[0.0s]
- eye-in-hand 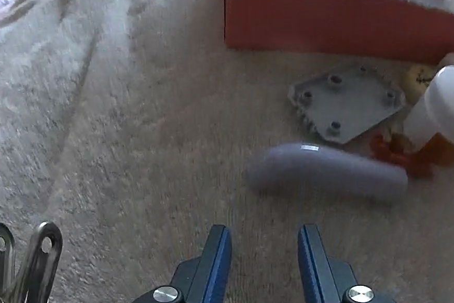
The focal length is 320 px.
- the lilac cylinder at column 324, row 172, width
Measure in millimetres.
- 21mm.
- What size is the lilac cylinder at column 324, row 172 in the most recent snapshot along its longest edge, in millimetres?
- 73mm.
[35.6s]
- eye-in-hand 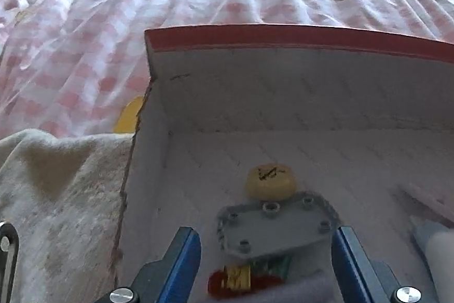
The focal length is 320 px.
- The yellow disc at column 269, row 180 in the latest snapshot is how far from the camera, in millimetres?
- 193mm.
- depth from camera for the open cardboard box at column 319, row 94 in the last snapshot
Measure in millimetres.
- 222mm.
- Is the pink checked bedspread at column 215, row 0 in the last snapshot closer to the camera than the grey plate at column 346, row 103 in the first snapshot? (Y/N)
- N.
